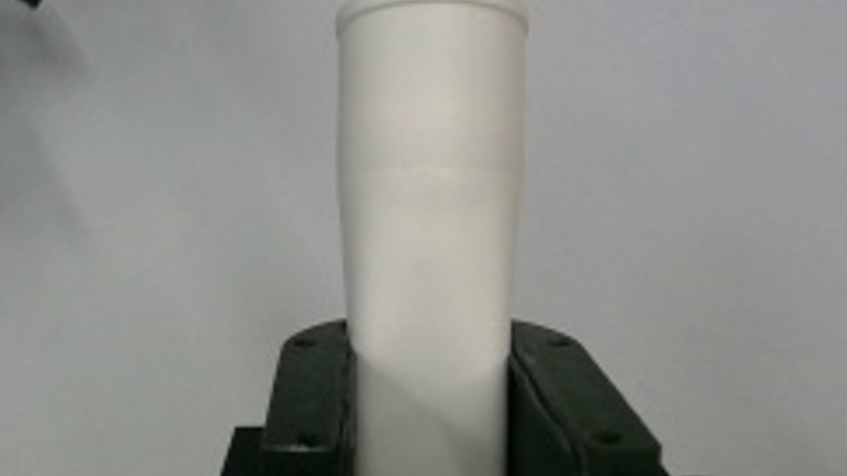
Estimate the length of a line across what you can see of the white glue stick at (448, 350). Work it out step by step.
Physical span ≈ 1.8 cm
Opposite edges: (355, 350), (509, 350)
Span in pixels = 509 − 355 = 154 px
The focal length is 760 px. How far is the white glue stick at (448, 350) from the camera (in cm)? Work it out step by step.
Depth = focal length × physical span / span in pixels = 760 × 1.8 / 154 = 8.9 cm
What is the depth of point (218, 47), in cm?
26.1
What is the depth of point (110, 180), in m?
0.241
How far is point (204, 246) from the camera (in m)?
0.227
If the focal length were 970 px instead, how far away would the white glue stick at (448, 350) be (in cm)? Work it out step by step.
Depth = focal length × physical span / span in pixels = 970 × 1.8 / 154 = 11.3 cm
